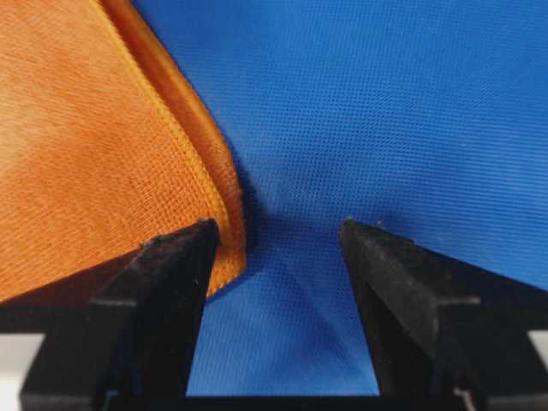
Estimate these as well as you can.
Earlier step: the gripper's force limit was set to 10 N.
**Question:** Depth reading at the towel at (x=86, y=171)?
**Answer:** The depth is 19.1 cm.

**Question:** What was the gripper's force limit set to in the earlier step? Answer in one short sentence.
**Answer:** The gripper's force limit was set to 10 N.

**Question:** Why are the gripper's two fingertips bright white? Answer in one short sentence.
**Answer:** The gripper's fingertips are black, not white.

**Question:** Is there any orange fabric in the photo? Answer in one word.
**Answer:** Yes

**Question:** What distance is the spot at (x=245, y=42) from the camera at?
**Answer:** Approximately 20.7 cm.

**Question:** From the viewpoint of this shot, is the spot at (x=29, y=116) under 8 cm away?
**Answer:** nope

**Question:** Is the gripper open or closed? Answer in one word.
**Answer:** Open

